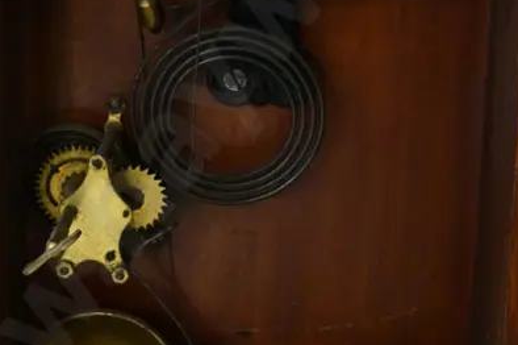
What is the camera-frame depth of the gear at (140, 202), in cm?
43.7
